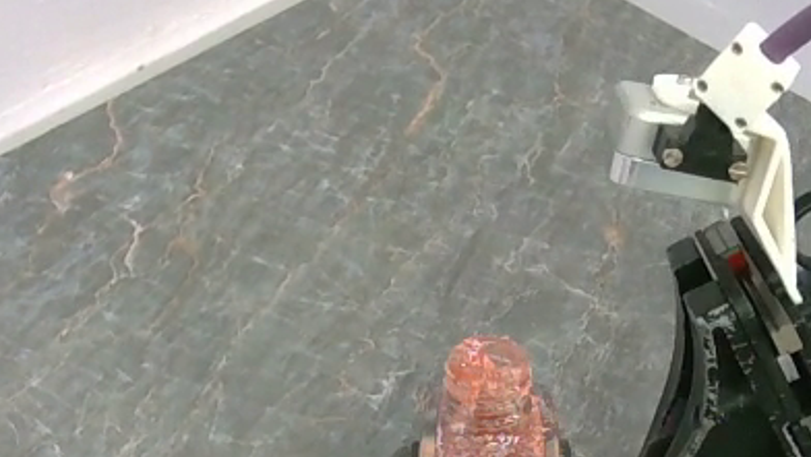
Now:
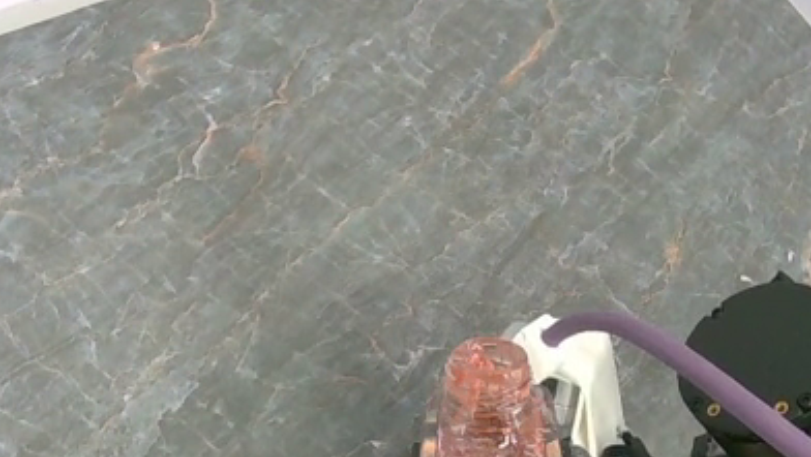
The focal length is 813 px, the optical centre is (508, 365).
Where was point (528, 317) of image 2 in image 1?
[490, 323]
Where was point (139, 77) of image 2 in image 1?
[58, 204]
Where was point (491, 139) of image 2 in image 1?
[409, 181]
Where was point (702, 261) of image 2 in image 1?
[644, 236]
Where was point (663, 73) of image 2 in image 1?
[554, 93]
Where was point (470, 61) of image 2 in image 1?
[371, 122]
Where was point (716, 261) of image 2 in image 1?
[657, 233]
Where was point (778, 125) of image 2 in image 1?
hidden
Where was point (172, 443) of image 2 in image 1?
out of view
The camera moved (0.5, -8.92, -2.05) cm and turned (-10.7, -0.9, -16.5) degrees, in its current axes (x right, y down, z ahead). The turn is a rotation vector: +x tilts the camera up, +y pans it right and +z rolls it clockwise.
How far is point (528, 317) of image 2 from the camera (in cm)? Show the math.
In image 1: (490, 323)
Lens distortion: small
Corrected for the turn = (490, 323) rotated by (10.7, 0.9, 16.5) degrees = (538, 168)
Parallax in y = 168 - 317 = -149 px
Pixels from centre = 168 - 365 = -197 px
Depth = (focal length * move down - pixels from centre * move ahead) / parallax = (813 * (-8.92) - (-197) * (-2.05)) / (-149) = (-7251.96 - 403.85) / (-149) = -7655.81 / (-149) = 51.4 cm
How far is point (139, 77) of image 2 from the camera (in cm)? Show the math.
In image 1: (58, 204)
Lens distortion: small
Corrected for the turn = (58, 204) rotated by (10.7, 0.9, 16.5) degrees = (133, -89)
Parallax in y = -89 - 77 = -166 px
Pixels from centre = -89 - 365 = -454 px
Depth = (focal length * move down - pixels from centre * move ahead) / parallax = (813 * (-8.92) - (-454) * (-2.05)) / (-166) = (-7251.96 - 930.7) / (-166) = -8182.66 / (-166) = 49.3 cm
